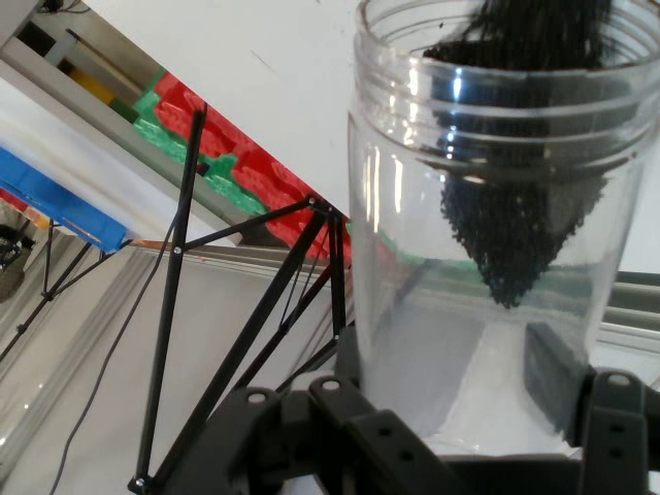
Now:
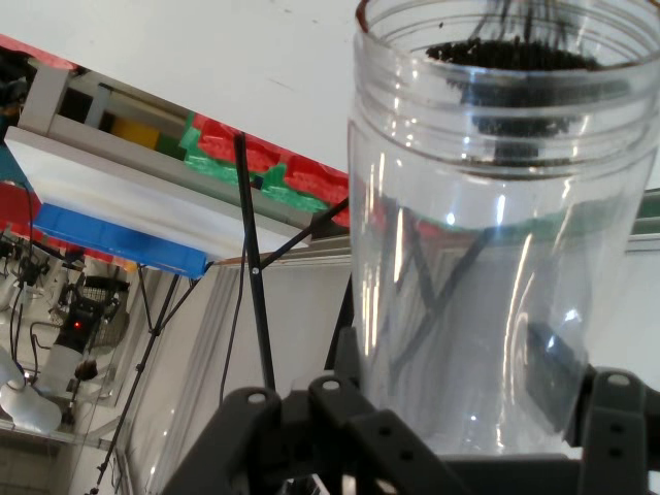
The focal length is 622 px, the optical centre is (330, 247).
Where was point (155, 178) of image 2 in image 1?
[98, 133]
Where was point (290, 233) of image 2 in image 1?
[220, 227]
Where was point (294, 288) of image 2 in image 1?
[207, 288]
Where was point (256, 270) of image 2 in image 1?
[178, 250]
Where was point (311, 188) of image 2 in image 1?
[257, 188]
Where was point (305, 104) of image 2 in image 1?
[281, 90]
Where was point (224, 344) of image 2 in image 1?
[117, 327]
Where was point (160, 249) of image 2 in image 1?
[80, 210]
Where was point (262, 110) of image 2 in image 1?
[234, 85]
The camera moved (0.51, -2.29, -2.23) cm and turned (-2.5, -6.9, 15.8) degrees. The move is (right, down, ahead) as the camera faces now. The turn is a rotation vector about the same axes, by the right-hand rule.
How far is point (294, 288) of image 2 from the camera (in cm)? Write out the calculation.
Same point in image 1: (207, 288)
Lens distortion: small
Corrected for the turn = (207, 288) rotated by (2.5, 6.9, -15.8) degrees = (294, 282)
Disparity in y = 282 - 288 = -6 px, too small to triangulate
Depth by eye ~ 208.3 cm
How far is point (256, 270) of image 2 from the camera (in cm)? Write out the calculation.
Same point in image 1: (178, 250)
Lens distortion: small
Corrected for the turn = (178, 250) rotated by (2.5, 6.9, -15.8) degrees = (257, 254)
Disparity in y = 254 - 270 = -16 px
Pixels from centre = 254 - 247 = 7 px
Depth = (focal length * move down - pixels from centre * move ahead) / disparity = (622 * (-2.29) - 7 * (-2.23)) / (-16) = (-1424.38 - (-15.61)) / (-16) = -1408.77 / (-16) = 88.0 cm
